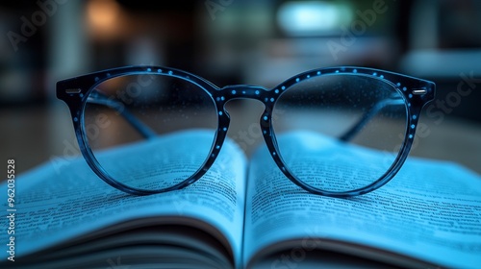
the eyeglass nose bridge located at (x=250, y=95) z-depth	22.5 centimeters
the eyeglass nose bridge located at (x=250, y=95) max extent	1.9 centimeters
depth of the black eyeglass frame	22.5 centimeters
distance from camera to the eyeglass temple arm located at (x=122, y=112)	29.9 centimeters
